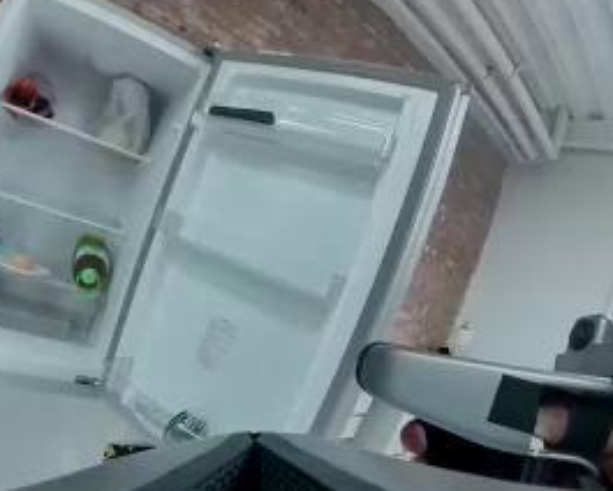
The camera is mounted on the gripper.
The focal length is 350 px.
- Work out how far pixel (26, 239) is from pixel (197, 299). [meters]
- Close to 0.722 m.
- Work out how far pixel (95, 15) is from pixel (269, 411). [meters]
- Close to 0.843 m.
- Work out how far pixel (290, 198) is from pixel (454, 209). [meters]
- Close to 2.371 m.
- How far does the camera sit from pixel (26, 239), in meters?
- Somewhere near 0.883 m.
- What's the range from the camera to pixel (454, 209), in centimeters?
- 264.2 cm from the camera.
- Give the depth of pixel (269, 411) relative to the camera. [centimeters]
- Roughly 55.0 cm from the viewpoint.
